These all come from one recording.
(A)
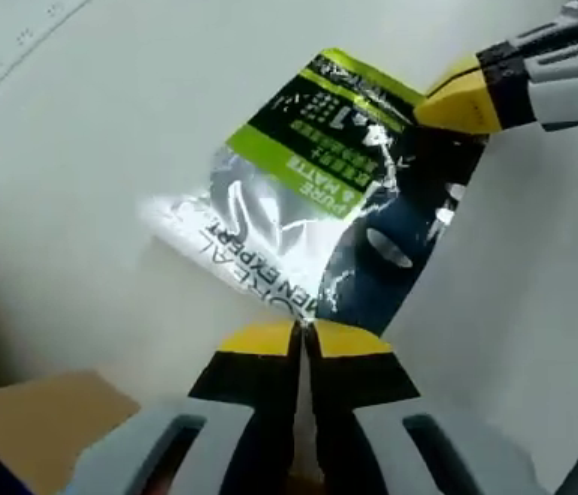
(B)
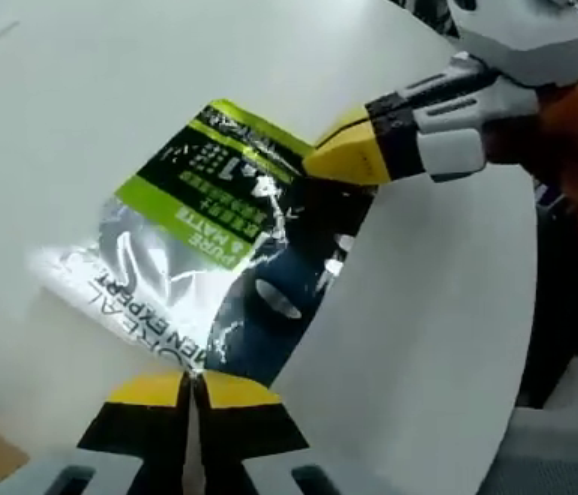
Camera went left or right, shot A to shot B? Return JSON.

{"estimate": "right"}

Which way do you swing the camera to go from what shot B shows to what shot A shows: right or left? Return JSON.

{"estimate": "left"}

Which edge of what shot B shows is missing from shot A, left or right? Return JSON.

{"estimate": "right"}

